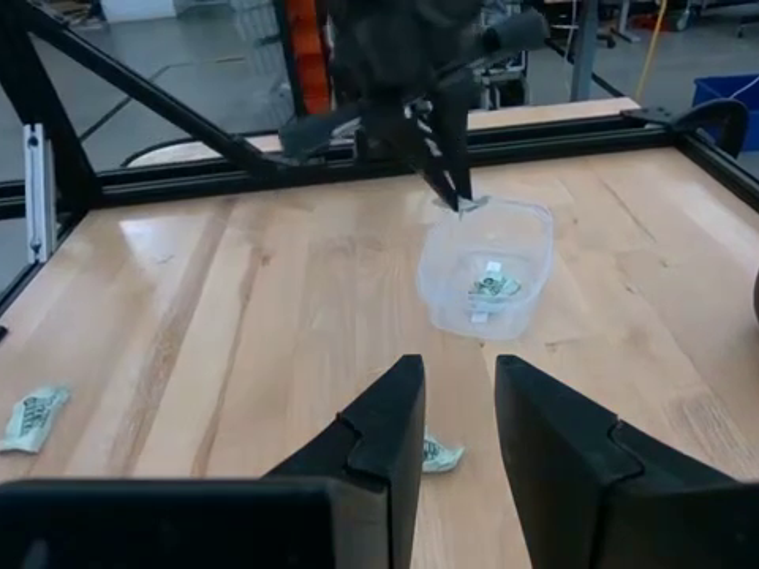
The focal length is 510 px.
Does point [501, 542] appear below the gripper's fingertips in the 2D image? Yes.
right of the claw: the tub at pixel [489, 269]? Yes.
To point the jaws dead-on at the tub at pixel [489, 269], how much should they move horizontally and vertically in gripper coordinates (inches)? Right 2.4 inches; down 3.4 inches.
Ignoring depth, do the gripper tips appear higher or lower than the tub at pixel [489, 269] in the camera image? Lower.
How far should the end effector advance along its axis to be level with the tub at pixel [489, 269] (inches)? Around 13.0 inches.
